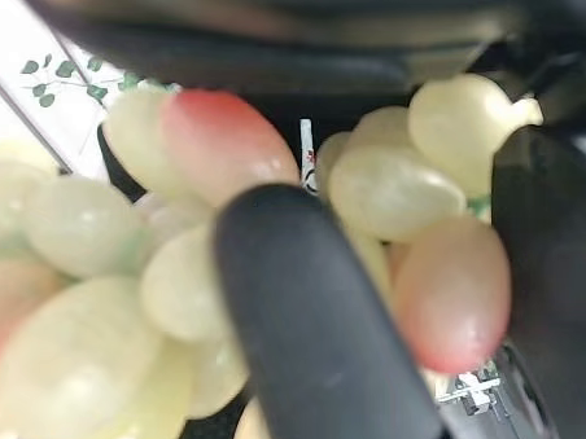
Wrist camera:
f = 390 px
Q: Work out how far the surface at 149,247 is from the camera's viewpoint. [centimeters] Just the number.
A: 8.5
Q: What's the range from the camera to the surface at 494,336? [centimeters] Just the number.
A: 5.7
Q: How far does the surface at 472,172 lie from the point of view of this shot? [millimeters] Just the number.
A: 67
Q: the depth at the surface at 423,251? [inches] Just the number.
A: 2.5
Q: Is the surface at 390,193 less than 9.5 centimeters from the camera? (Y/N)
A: Y.
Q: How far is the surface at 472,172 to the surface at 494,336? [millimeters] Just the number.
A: 29
